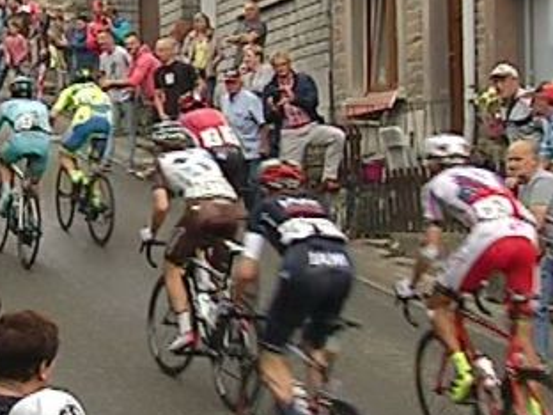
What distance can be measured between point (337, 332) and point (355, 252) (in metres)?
8.09

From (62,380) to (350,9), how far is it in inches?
533

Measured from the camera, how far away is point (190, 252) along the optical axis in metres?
10.7

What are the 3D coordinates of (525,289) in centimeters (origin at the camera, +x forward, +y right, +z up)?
(896, 134, -45)

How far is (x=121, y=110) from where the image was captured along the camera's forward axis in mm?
24152

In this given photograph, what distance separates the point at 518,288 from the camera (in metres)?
8.96

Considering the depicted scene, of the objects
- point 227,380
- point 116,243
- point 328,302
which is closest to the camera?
point 328,302

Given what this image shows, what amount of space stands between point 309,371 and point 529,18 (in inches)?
438

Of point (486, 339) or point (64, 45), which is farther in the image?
point (64, 45)

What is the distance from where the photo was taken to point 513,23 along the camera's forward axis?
1896 cm

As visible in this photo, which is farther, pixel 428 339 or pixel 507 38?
pixel 507 38

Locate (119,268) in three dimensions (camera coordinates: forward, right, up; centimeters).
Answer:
(1507, -145, -56)

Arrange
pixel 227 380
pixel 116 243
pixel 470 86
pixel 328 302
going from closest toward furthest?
pixel 328 302, pixel 227 380, pixel 116 243, pixel 470 86

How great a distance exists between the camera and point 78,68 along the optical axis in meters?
29.9

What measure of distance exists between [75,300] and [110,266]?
144 centimetres

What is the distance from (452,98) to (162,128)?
935 centimetres

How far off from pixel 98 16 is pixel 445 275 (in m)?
21.3

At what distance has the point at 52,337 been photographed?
4657mm

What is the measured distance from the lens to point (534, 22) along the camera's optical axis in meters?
18.8

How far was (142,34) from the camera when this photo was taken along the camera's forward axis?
40.1m

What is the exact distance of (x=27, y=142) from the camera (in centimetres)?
1462

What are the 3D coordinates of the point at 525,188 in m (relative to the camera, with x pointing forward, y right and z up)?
(10.97, 1.64, 0.12)
